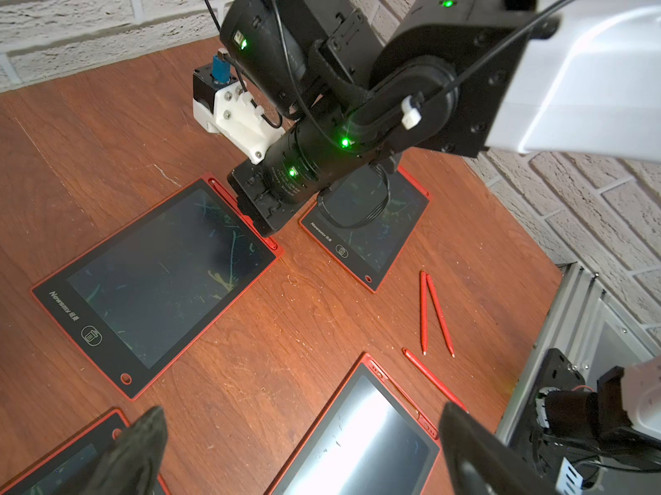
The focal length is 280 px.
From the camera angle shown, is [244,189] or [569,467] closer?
[244,189]

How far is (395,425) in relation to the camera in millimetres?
337

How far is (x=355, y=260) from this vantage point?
1.293 ft

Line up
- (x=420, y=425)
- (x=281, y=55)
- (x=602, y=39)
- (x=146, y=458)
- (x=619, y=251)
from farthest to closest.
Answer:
(x=619, y=251) → (x=420, y=425) → (x=281, y=55) → (x=602, y=39) → (x=146, y=458)

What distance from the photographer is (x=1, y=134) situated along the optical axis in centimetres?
27.8

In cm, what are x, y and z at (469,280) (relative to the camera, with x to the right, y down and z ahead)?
(22.0, 5.0, 46.8)

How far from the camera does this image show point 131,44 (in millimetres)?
380

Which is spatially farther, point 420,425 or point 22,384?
point 420,425

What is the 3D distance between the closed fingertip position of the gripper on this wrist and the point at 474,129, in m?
0.172

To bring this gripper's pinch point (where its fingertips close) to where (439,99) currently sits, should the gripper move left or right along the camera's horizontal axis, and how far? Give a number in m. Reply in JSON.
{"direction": "right", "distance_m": 0.068}

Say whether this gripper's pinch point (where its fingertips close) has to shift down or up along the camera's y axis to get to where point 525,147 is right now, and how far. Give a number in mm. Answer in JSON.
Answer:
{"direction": "up", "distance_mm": 107}

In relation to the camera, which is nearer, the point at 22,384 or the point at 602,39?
the point at 602,39

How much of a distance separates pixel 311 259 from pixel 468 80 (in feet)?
0.833

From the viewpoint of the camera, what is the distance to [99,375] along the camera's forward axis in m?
0.244

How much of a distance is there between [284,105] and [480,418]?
0.433m

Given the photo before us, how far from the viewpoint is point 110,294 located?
26.7cm

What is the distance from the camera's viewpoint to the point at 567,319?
519 millimetres

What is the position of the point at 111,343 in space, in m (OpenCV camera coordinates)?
(-0.217, 0.089, 0.254)

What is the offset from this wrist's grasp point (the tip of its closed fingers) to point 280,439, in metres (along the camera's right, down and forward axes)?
(-0.045, 0.138, 0.192)

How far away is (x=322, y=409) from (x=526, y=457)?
29.0cm

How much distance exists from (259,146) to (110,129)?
22.1 cm

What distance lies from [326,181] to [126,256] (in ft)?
0.761

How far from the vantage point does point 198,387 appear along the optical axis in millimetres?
272

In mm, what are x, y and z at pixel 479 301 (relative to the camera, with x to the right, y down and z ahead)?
(233, 81, 461)

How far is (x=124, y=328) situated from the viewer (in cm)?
26.2

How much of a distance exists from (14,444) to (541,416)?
1.935 feet

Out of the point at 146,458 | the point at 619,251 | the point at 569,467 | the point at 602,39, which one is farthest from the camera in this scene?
the point at 619,251
